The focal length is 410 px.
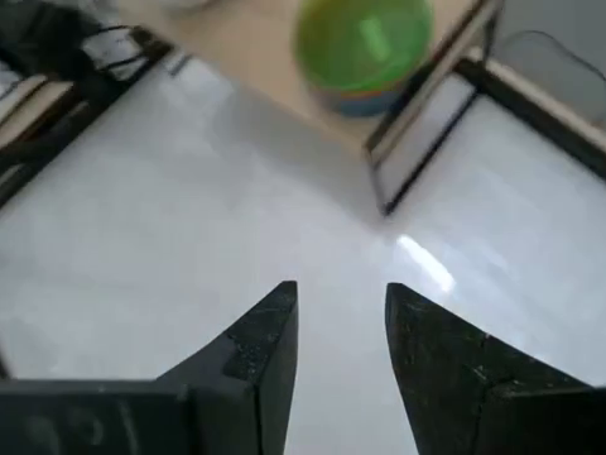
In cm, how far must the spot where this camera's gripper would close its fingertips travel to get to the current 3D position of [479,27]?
34.6

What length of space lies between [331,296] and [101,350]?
0.33 meters

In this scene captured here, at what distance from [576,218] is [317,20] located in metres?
0.36

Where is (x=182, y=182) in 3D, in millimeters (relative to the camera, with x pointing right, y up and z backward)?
(-180, 67, -611)

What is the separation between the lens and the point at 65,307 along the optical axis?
599 mm

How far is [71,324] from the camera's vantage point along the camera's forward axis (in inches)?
23.14

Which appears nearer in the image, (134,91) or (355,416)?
(355,416)

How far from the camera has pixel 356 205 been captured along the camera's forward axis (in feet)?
1.76

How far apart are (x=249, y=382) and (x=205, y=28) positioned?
19.84 inches

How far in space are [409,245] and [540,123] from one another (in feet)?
0.70

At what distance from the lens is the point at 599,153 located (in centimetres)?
46.4

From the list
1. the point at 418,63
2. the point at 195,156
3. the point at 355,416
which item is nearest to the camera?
the point at 418,63

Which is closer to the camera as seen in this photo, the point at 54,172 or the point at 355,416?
the point at 355,416

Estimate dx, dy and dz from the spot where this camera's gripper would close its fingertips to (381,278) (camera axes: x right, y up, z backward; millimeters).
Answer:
(86, -43, -392)

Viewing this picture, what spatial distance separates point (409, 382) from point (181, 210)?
54.9cm

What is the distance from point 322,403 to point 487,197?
1.039 feet

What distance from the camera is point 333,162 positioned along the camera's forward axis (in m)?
0.56

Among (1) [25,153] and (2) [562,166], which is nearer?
(2) [562,166]

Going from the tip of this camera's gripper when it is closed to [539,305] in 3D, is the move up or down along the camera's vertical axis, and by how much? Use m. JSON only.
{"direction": "down", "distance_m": 0.067}

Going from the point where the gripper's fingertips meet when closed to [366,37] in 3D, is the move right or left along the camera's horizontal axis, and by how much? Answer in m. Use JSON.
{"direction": "right", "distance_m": 0.045}

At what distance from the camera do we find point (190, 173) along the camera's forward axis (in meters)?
0.61

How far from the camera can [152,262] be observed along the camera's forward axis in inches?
23.03

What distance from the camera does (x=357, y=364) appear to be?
1.573ft

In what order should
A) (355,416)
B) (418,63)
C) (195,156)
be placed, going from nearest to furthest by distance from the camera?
1. (418,63)
2. (355,416)
3. (195,156)

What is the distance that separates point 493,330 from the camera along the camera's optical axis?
455 mm

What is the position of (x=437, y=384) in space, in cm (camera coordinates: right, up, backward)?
(2.5, -2.9, -7.6)

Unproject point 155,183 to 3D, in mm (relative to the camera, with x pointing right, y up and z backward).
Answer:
(-224, 66, -622)
